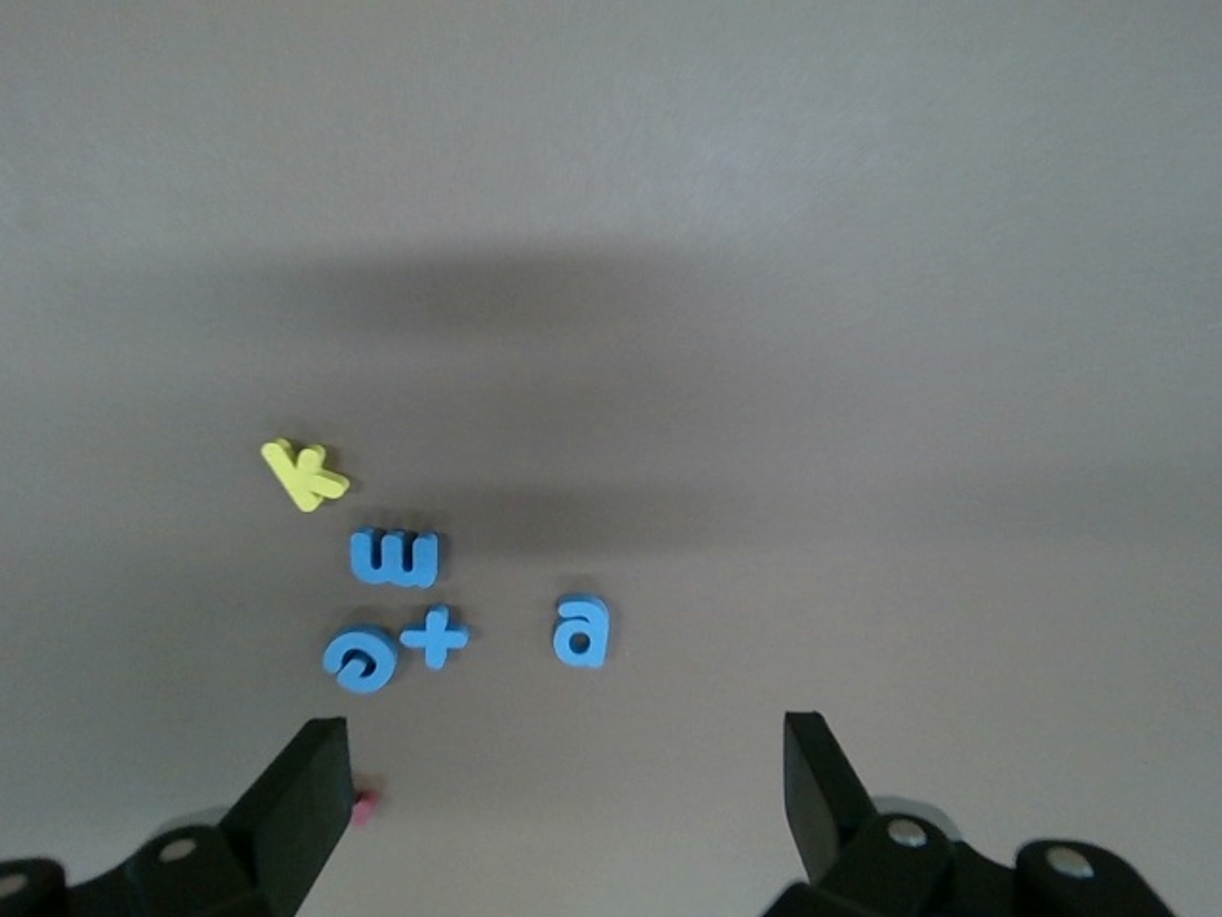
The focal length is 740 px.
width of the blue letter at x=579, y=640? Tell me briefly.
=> Maybe 23 mm.
